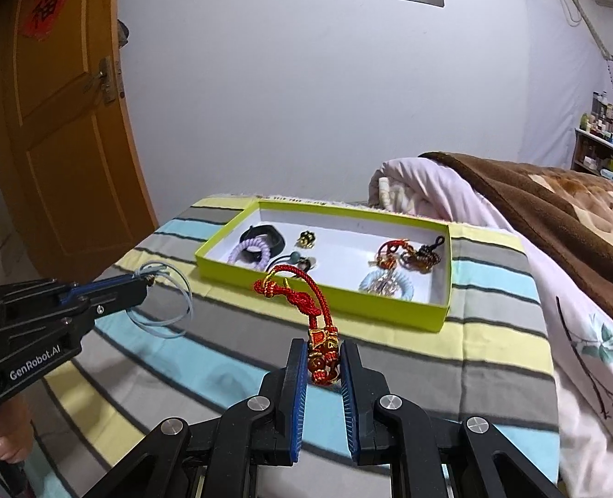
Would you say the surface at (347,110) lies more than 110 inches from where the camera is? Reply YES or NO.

NO

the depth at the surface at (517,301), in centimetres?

24 centimetres

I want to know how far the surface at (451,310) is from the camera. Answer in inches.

10 inches

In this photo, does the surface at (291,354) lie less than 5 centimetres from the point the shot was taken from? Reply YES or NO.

NO

